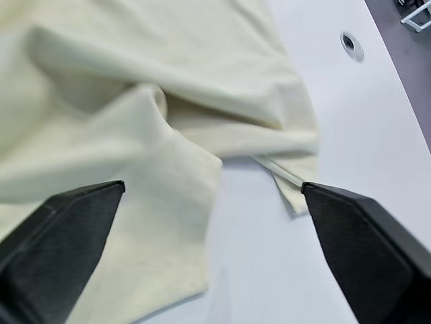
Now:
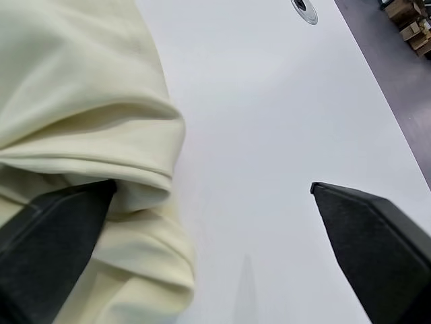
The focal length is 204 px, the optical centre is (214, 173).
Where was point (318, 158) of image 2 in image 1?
[340, 169]
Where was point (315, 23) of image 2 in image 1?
[361, 61]
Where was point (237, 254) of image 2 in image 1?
[254, 218]
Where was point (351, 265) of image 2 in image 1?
on the gripper
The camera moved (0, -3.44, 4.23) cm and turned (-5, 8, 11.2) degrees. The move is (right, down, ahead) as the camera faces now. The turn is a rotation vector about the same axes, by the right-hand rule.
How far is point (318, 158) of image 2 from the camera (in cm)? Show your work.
Same point in image 1: (340, 169)
Lens distortion: small
Without the rotation = (340, 169) rotated by (5, -8, -11.2) degrees = (300, 132)
Disparity in y = 132 − 158 = -26 px
Pixels from centre = 132 − 173 = -41 px
Depth = (focal length × move down − pixels from centre × move ahead) / disparity = (204 × (-3.44) − (-41) × 4.23) / (-26) = (-701.76 − (-173.43)) / (-26) = -528.33 / (-26) = 20.3 cm
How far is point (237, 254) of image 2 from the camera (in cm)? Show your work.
Same point in image 1: (254, 218)
Lens distortion: small
Without the rotation = (254, 218) rotated by (5, -8, -11.2) degrees = (231, 193)
Disparity in y = 193 − 254 = -61 px
Pixels from centre = 193 − 173 = 20 px
Depth = (focal length × move down − pixels from centre × move ahead) / disparity = (204 × (-3.44) − 20 × 4.23) / (-61) = (-701.76 − 84.6) / (-61) = -786.36 / (-61) = 12.9 cm
